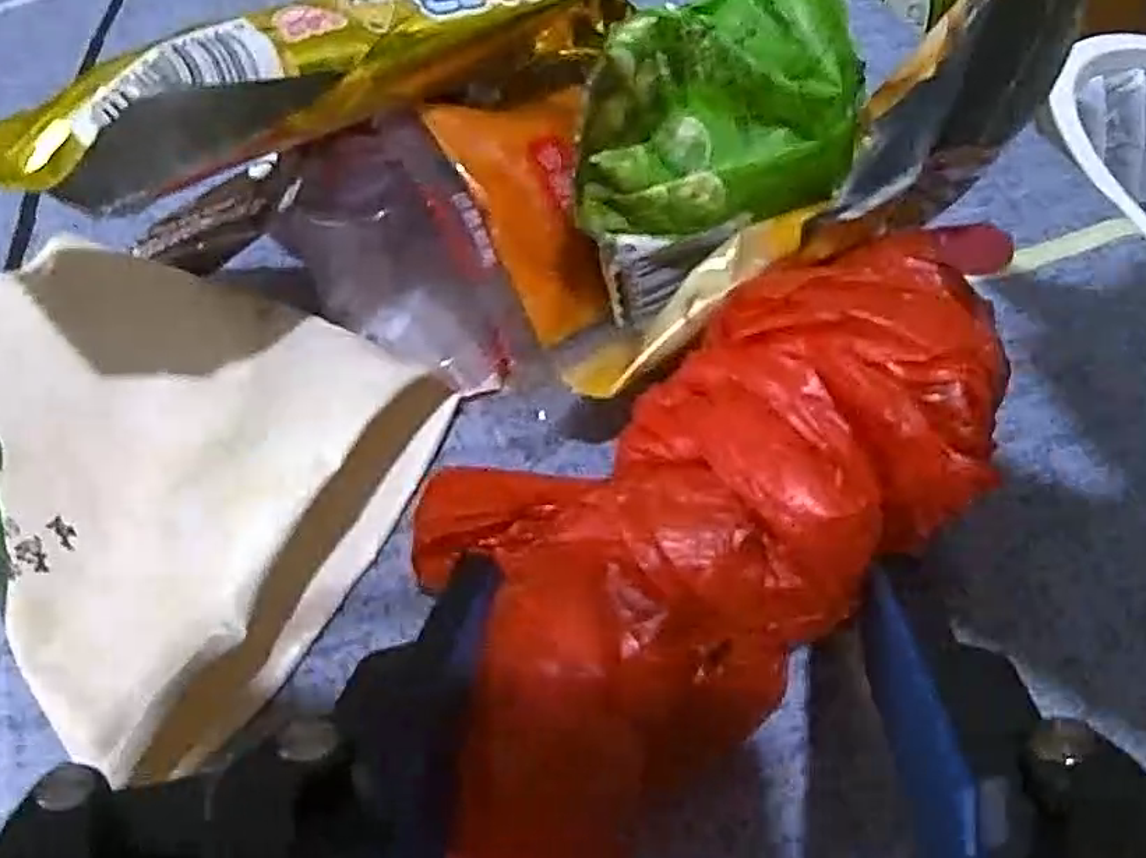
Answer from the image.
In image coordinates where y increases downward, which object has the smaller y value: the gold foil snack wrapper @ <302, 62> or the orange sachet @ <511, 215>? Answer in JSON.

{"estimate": "the gold foil snack wrapper"}

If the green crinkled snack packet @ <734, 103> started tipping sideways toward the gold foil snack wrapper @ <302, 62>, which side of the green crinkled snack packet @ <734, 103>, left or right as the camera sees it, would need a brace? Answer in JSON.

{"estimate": "left"}

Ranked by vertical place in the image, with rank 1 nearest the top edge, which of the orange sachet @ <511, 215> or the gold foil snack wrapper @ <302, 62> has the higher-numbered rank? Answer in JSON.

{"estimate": "the orange sachet"}

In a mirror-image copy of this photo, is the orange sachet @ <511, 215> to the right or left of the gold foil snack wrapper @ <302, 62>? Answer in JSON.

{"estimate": "left"}

